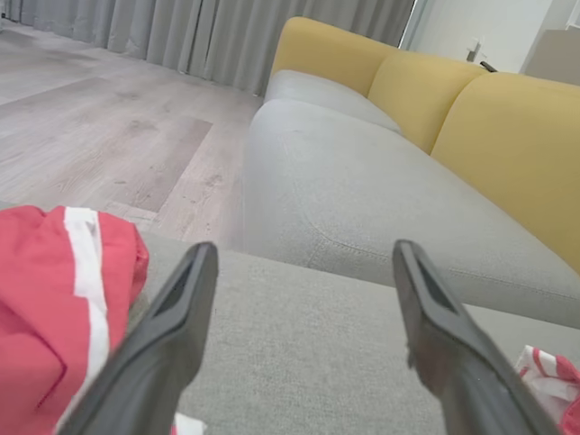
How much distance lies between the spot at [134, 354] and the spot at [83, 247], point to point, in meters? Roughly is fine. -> 0.2
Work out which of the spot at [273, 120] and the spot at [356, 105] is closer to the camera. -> spot at [273, 120]
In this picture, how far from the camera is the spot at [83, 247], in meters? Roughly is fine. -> 0.3
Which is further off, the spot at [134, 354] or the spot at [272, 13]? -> spot at [272, 13]
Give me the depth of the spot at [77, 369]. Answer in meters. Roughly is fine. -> 0.2
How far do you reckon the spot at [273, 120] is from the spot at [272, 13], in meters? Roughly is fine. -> 2.5
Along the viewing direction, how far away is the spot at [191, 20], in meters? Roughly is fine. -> 3.4
